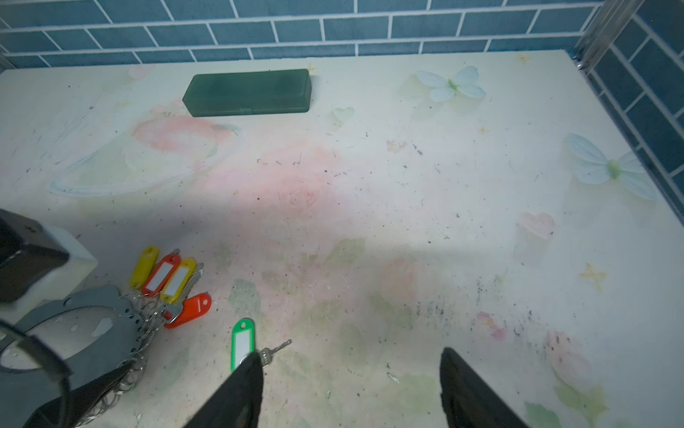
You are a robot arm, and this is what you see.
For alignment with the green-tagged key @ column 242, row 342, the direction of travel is left.
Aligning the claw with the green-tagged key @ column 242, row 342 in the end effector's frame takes 0.10 meters left and 0.11 meters down.
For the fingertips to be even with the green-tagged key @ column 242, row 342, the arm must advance 0.10 meters.
